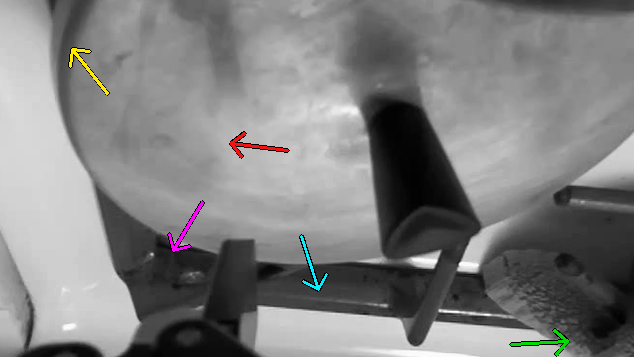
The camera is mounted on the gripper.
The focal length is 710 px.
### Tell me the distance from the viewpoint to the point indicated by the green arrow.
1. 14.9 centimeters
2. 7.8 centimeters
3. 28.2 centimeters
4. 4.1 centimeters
3.

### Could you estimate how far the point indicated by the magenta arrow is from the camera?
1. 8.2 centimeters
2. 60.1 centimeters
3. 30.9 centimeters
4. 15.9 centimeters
3.

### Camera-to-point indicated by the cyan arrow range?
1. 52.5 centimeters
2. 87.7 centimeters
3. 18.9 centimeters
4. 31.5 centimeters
4.

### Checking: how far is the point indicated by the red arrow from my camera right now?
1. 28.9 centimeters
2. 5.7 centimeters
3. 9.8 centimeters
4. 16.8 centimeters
4.

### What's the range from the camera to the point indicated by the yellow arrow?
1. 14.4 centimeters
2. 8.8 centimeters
1.

